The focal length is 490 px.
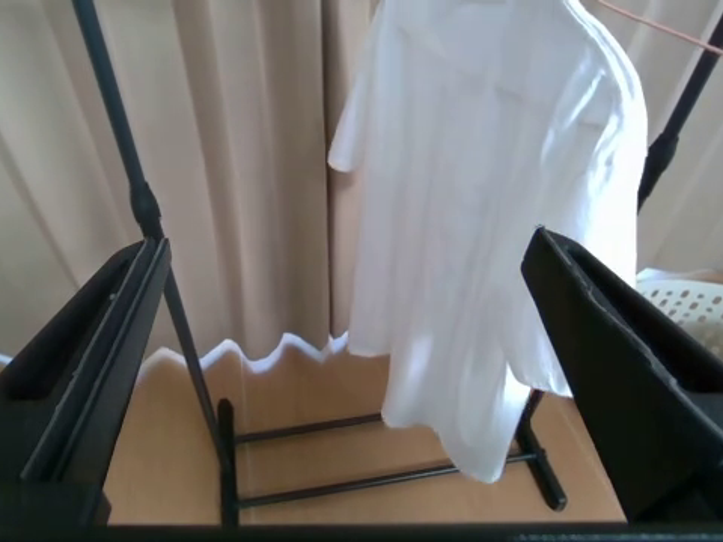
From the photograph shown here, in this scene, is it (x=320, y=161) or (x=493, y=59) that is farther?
(x=320, y=161)

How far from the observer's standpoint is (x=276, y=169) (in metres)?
1.096

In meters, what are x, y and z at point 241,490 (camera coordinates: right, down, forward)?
(-0.297, 0.542, 1.191)

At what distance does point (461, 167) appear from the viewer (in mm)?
636

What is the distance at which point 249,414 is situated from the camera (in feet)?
4.394

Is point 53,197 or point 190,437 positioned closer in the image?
point 53,197

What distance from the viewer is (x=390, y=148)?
2.437ft

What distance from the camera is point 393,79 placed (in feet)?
2.264

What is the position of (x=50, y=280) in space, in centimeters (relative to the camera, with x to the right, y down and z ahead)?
(-78.1, 2.4, 116.1)

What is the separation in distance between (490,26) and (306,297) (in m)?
0.942

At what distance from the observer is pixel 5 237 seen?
1047 mm

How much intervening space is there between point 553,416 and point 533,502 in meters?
0.253

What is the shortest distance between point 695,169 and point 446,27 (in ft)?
3.672

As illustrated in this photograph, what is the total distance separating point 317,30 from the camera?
0.895 meters

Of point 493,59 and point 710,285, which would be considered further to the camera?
point 710,285

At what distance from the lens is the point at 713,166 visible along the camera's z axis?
139.8 centimetres

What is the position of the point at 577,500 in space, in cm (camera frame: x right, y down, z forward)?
(50.7, 54.5, 122.2)

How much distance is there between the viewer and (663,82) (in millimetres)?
1169

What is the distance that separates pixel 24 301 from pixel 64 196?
394 millimetres

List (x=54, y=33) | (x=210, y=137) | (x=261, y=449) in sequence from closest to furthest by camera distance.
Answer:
(x=54, y=33) < (x=210, y=137) < (x=261, y=449)

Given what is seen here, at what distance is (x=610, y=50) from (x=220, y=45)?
2.234ft

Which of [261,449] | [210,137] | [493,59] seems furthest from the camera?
[261,449]

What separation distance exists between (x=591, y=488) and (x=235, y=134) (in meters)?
1.169
